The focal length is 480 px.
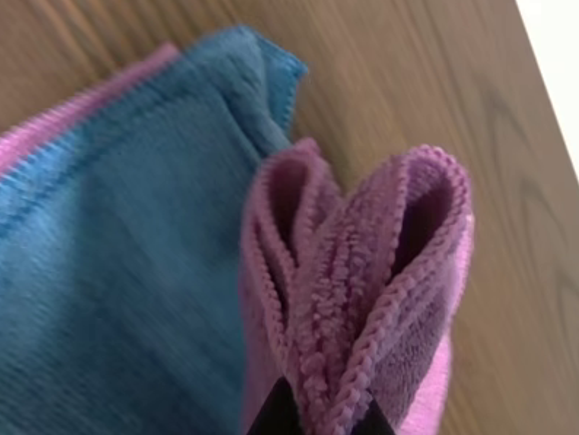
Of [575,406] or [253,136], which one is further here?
[575,406]

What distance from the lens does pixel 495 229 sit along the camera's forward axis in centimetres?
36.6

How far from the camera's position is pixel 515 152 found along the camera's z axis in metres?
0.39

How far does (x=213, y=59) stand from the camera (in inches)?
6.74

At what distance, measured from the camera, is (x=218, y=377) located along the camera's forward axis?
0.617ft

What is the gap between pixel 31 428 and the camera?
0.491 ft

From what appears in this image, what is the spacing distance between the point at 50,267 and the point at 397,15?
253mm

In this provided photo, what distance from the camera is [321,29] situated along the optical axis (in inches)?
10.21

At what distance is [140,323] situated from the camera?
17.2 cm

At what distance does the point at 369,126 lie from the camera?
281 millimetres

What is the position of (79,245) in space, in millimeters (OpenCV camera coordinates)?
(-69, 10, 159)

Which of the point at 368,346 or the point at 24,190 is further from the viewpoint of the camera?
the point at 24,190

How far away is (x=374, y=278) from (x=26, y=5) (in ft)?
0.53

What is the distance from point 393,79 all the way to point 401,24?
0.04 meters

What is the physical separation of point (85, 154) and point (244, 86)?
61 mm

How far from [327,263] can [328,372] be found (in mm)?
21

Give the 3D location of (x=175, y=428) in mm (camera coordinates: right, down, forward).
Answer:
(-43, 80, 179)

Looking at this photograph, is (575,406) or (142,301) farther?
(575,406)

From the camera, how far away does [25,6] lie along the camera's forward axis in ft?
0.56

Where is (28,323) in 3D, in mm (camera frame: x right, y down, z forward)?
(-82, 33, 150)

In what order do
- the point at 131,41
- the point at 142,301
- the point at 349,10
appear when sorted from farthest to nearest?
1. the point at 349,10
2. the point at 131,41
3. the point at 142,301

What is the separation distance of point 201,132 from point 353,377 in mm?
125

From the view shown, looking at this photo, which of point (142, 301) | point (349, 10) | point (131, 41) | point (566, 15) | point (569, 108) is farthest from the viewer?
point (569, 108)
